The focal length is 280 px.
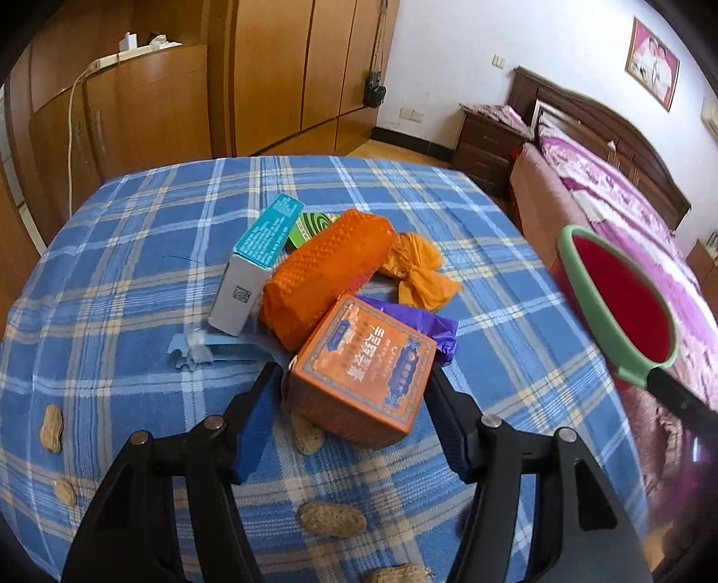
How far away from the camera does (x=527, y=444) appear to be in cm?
6.3

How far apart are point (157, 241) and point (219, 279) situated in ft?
0.282

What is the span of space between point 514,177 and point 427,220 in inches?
61.09

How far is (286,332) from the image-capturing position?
119 millimetres

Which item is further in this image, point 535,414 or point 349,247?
point 535,414

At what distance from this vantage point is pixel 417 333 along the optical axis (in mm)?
112

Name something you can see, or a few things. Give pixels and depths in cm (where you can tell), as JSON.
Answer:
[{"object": "purple wrapper", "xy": [430, 327]}, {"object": "teal box", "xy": [265, 242], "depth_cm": 12.2}, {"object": "knotted orange wrapper", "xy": [417, 268], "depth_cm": 18.9}, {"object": "green packet", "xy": [310, 226], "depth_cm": 21.2}, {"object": "orange printed box", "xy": [359, 372], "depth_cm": 9.4}, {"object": "blue plaid tablecloth", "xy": [134, 250], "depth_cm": 18.3}]

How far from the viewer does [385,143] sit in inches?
77.66

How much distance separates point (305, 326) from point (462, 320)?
12.3cm

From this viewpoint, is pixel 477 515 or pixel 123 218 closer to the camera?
pixel 477 515

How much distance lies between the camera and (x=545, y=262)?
32.12 inches

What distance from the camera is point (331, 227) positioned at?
0.422ft

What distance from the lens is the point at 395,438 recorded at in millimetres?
92

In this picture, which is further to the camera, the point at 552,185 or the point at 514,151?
the point at 514,151

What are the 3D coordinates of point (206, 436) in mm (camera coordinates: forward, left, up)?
(65, 44, -41)

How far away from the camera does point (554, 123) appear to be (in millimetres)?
1229

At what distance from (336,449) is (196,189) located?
0.939 feet

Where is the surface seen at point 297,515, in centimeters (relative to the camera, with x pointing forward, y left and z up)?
(9.6, 2.7, -10.2)
